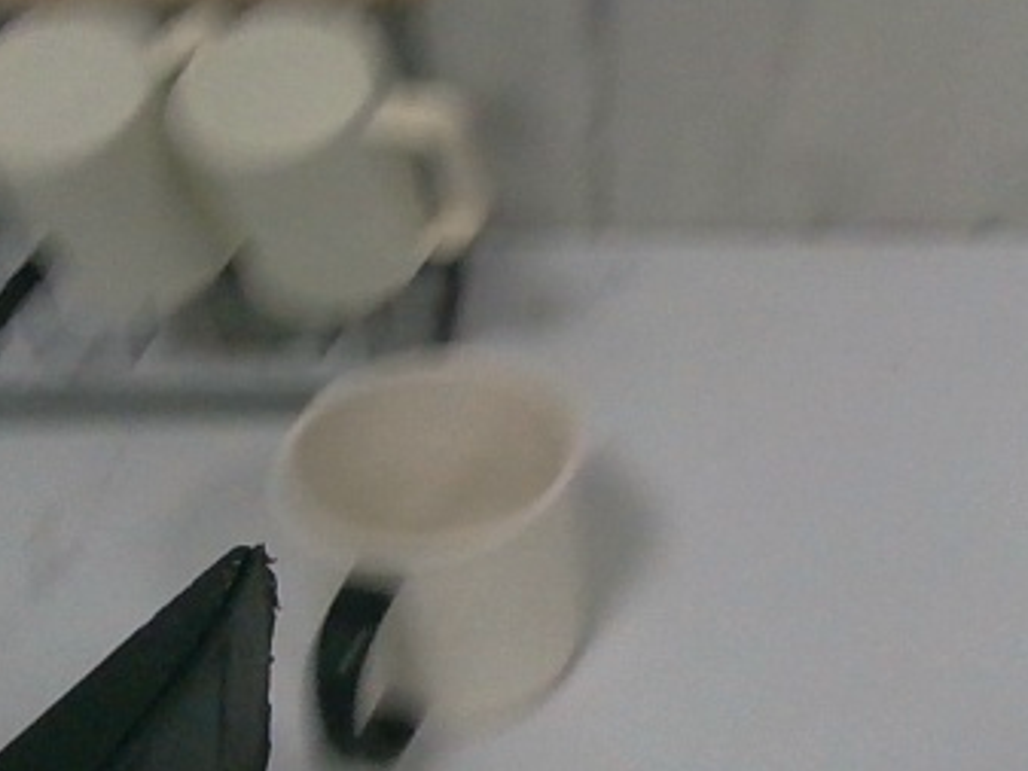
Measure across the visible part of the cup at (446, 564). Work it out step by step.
Physical span ≈ 12.5 cm
Endpoints: (403, 356), (480, 726)
Apparent span = √((480 − 403)² + (726 − 356)²) = 378 px
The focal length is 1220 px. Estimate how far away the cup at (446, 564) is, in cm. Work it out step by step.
Distance = focal length × physical span ÷ apparent span = 1220 × 12.5 ÷ 378 = 40.3 cm
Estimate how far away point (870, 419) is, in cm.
52.2
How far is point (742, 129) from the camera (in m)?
0.598
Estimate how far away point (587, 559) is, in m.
0.455
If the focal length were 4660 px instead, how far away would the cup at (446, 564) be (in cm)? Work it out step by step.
Distance = focal length × physical span ÷ apparent span = 4660 × 12.5 ÷ 378 = 154.1 cm
